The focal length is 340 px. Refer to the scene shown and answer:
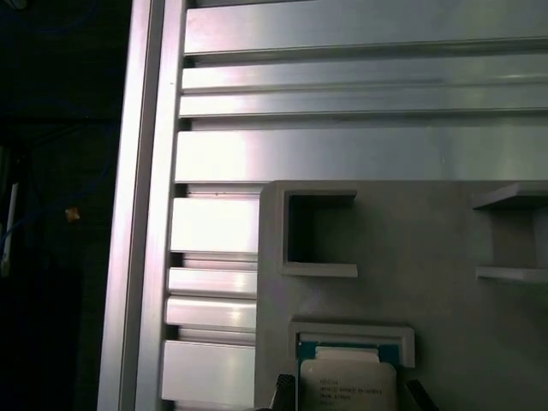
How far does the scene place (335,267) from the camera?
13.8cm

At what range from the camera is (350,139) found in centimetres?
18.3

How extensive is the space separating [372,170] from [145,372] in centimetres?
16.5

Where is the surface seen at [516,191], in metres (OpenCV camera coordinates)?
(0.095, -0.007, 0.132)

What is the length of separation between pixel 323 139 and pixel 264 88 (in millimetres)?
46

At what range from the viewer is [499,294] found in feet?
0.53

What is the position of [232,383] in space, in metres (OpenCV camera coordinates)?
(-0.022, 0.091, 0.177)

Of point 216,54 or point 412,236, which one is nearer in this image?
point 412,236

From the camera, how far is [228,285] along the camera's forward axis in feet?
0.60

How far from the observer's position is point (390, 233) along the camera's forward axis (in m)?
0.17

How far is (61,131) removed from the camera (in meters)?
1.07

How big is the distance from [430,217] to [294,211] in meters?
0.07

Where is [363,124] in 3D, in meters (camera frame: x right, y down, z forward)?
(0.049, -0.047, 0.185)

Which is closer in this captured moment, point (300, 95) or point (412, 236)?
point (412, 236)

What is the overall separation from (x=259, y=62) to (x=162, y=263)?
128 mm

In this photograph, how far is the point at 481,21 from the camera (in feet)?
0.59

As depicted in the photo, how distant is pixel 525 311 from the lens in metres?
0.16

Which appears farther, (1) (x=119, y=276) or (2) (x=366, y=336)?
(1) (x=119, y=276)

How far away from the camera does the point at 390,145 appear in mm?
180

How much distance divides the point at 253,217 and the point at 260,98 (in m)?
0.07

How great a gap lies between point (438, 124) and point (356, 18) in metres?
0.07
